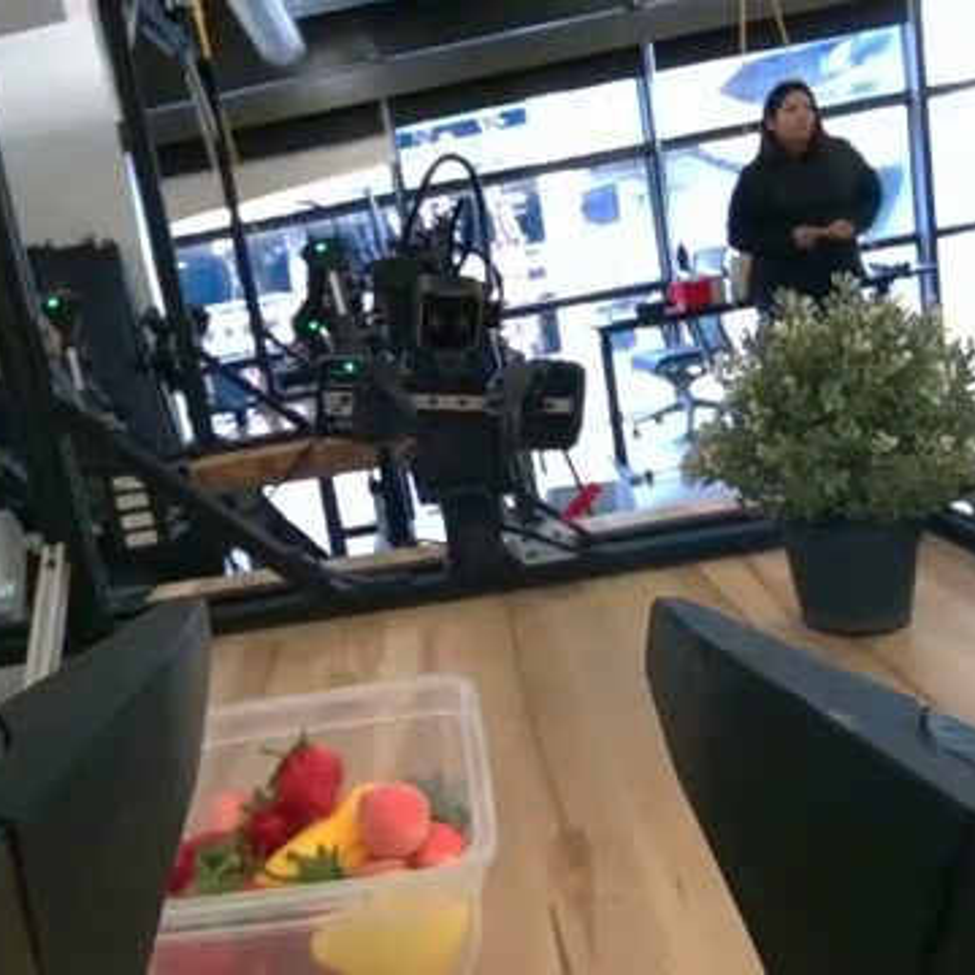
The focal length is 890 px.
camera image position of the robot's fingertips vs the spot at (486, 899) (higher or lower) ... higher
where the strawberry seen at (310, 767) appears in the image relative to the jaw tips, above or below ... below
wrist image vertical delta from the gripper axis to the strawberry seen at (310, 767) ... down by 215 mm
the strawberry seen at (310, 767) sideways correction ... left by 39 mm
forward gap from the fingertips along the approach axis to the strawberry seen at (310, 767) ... 249 mm
